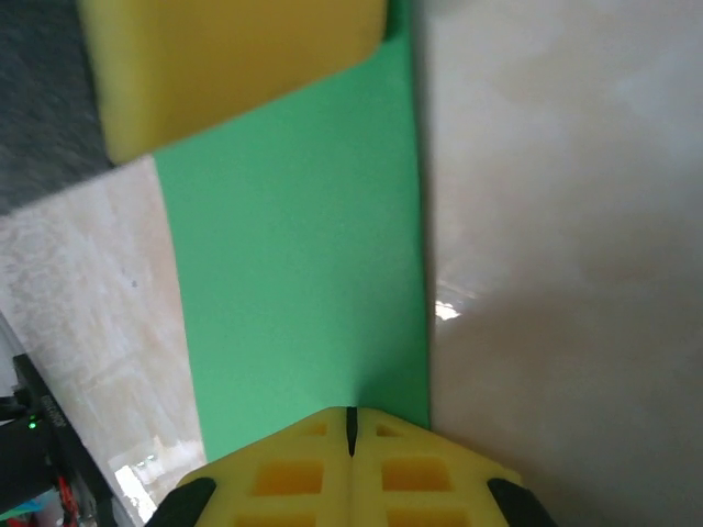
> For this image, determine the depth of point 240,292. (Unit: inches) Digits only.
4.5
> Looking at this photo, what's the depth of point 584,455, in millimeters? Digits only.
62
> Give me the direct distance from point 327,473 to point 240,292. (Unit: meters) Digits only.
0.061
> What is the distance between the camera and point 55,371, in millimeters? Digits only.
323
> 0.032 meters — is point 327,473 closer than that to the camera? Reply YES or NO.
NO
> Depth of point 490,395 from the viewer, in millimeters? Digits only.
71
